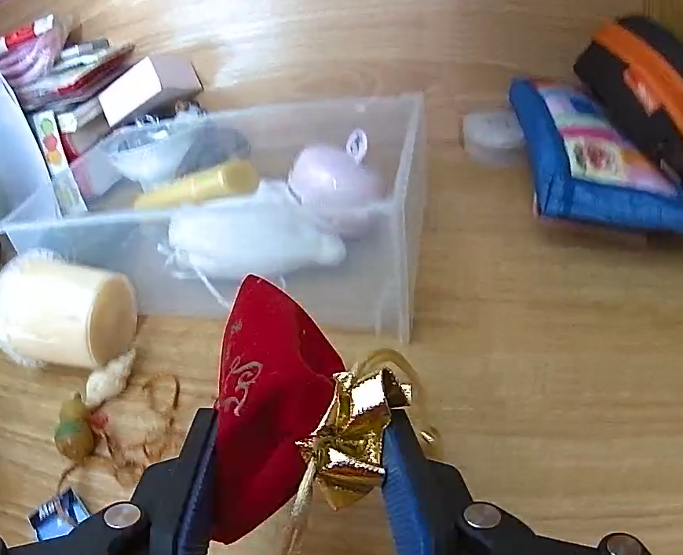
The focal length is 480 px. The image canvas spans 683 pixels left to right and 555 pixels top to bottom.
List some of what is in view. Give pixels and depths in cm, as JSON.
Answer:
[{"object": "red pouch", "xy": [266, 405], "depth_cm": 10.6}]

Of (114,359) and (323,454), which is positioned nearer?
(323,454)

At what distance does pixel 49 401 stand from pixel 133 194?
222 millimetres

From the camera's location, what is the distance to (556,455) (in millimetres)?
174

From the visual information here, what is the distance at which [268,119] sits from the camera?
1.125ft

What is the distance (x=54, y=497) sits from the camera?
0.552 feet

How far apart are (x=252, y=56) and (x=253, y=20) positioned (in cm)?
3.7

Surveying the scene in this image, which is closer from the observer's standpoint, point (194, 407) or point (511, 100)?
point (194, 407)

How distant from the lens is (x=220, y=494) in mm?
99

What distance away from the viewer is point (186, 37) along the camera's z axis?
0.420 meters

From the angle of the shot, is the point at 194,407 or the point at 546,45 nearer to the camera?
the point at 194,407

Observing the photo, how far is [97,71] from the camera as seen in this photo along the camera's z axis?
15.31 inches

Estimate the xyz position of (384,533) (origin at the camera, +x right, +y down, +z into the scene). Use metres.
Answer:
(0.017, 0.092, 0.159)

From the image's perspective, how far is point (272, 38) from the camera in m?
0.411

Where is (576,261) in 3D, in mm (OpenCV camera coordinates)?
(145, -11, 274)

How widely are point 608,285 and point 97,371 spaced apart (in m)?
0.287

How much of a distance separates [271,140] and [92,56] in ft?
0.675

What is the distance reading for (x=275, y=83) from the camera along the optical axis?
1.434ft
